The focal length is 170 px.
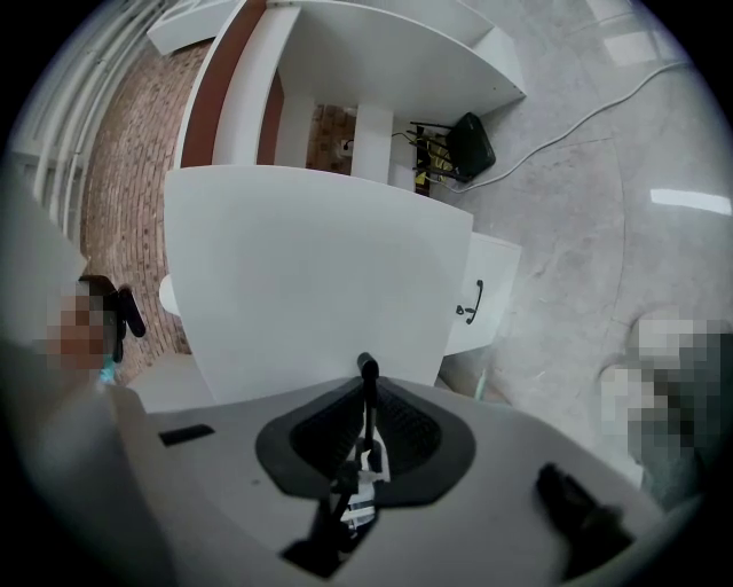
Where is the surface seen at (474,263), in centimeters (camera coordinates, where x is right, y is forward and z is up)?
(23.9, 35.6, 6.9)

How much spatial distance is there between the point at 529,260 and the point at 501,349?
11.02 inches

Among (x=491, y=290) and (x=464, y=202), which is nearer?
(x=491, y=290)

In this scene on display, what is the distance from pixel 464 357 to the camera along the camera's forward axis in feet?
2.01

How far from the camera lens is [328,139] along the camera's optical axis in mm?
676

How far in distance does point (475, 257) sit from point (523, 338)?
0.29 m

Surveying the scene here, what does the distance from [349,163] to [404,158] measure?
27.7cm

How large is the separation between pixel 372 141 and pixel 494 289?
0.70m

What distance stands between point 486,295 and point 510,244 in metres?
0.15

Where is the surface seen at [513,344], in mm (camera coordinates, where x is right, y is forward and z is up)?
(427, 415, -151)

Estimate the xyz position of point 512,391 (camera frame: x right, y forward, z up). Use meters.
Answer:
(0.434, 0.395, -0.297)

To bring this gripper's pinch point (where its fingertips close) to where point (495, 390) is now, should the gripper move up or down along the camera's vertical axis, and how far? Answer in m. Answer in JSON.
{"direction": "down", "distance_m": 0.268}

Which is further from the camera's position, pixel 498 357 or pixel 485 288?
pixel 498 357

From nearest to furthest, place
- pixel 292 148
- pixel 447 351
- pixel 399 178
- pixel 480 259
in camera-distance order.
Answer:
pixel 480 259 < pixel 447 351 < pixel 292 148 < pixel 399 178

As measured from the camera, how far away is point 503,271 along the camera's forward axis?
0.39 meters

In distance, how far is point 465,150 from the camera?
491mm

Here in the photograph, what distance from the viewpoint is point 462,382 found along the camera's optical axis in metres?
0.60

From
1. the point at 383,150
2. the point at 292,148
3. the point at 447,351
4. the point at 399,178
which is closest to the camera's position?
the point at 447,351

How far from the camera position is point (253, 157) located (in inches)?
7.90

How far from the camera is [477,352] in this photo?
55.4 centimetres

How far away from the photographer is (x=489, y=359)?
495 mm

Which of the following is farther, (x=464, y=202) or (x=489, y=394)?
(x=464, y=202)

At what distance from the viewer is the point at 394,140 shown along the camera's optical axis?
2.281ft

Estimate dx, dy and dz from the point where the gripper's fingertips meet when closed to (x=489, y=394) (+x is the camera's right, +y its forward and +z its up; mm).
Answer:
(417, 365, -293)

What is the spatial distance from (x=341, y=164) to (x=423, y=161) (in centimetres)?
42.2

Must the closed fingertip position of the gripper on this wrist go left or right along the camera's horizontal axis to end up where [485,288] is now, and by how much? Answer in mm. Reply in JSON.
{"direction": "right", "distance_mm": 300}

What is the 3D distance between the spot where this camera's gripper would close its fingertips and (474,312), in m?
0.35
